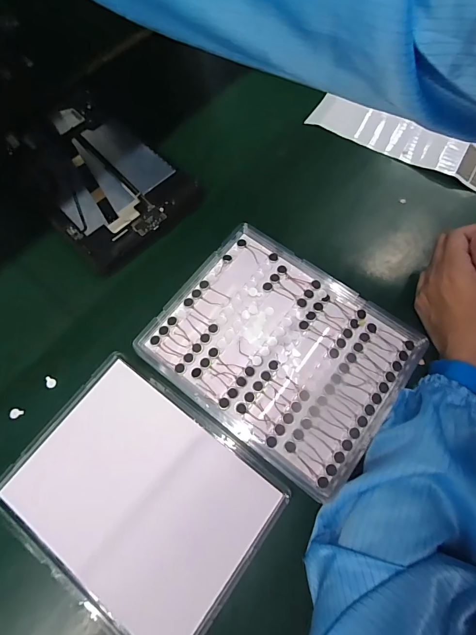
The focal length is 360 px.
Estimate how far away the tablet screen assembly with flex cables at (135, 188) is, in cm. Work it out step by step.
Edge pixels: (54, 115), (166, 233)
Actual span ≈ 19.6 cm
Span in pixels = √((166 − 54)² + (233 − 115)²) = 163 px
Depth = focal length × actual span ÷ span in pixels = 360 × 19.6 ÷ 163 = 43.3 cm
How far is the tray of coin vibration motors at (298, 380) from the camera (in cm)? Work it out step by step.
Edge pixels: (189, 278), (378, 428)
Actual span ≈ 23.1 cm
Span in pixels = √((378 − 189)² + (428 − 278)²) = 241 px
Depth = focal length × actual span ÷ span in pixels = 360 × 23.1 ÷ 241 = 34.5 cm
